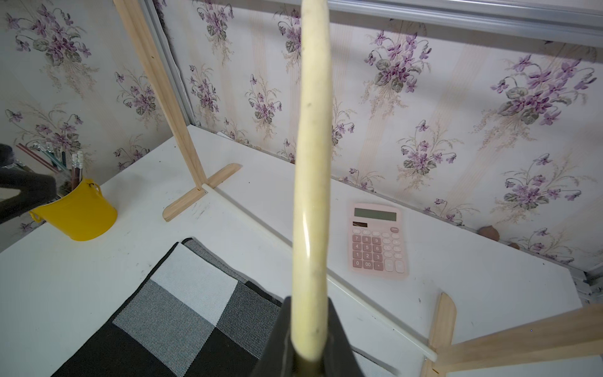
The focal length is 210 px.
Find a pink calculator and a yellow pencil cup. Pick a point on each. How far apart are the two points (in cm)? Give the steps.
Pink calculator: pixel (375, 252), depth: about 45.2 cm
Yellow pencil cup: pixel (82, 215), depth: about 43.0 cm
Offset in the image plane: about 61.0 cm
Depth offset = 45.2 - 43.0 = 2.2 cm
Straight-line distance = sqrt(offset in the image plane^2 + depth offset^2) = sqrt(61.0^2 + 2.2^2) = 61.0 cm
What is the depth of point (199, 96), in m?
0.719
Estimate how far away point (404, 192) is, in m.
0.576
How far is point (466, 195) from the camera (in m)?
0.509
